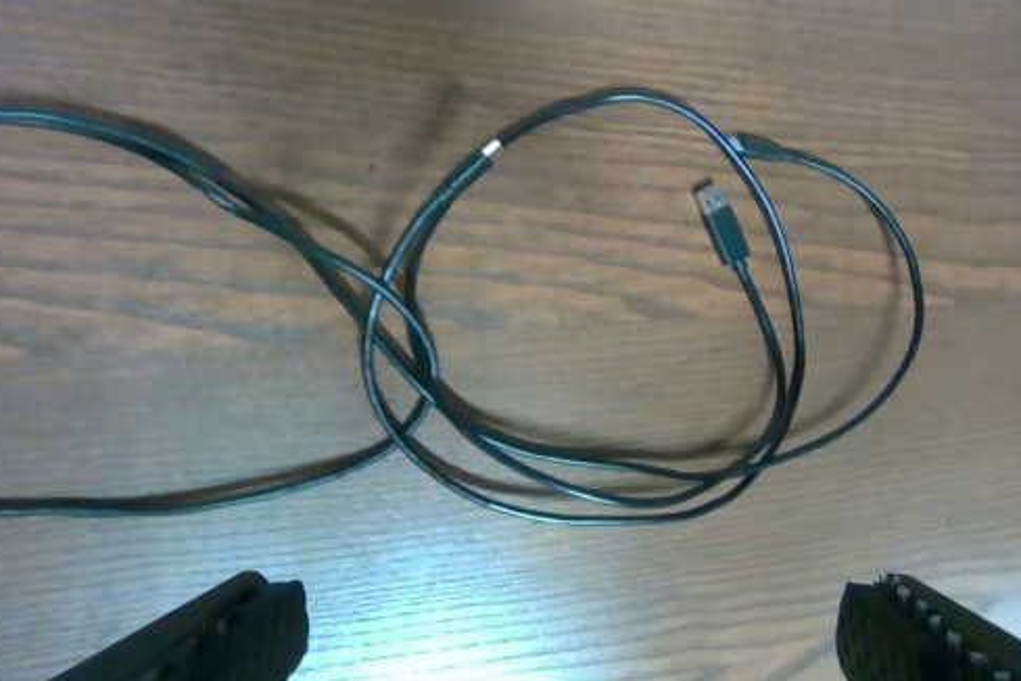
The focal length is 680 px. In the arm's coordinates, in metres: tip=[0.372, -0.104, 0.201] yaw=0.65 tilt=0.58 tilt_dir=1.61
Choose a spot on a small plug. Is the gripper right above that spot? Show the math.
Small plug: pixel (710, 199)
Going straight down, the gripper lands at: (402, 459)
Offset right in the picture ≈ 0.146 m
Offset up in the picture ≈ 0.124 m
Picture right, in the arm's axes = (cos(yaw), sin(yaw)) = (cos(0.65), sin(0.65)) = (0.796, 0.605)
Picture up, in the arm's axes = (-sin(yaw), cos(yaw)) = (-0.605, 0.796)
Move = offset right × picture right + offset up × picture up = 0.146 × (0.796, 0.605) + 0.124 × (-0.605, 0.796) = (0.041, 0.187) m
Goal = tip + move = (0.372, -0.104) + (0.041, 0.187) = (0.413, 0.083) m
Length of the move = √(0.041² + 0.187²) = 0.191 m
Lined up (within 0.02 m)? 0.191 ≥ 0.02, so no
